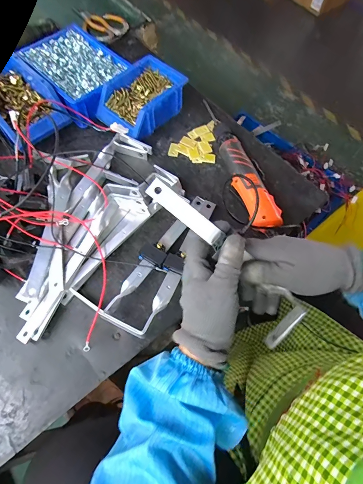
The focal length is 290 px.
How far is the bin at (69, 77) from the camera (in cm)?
59.0
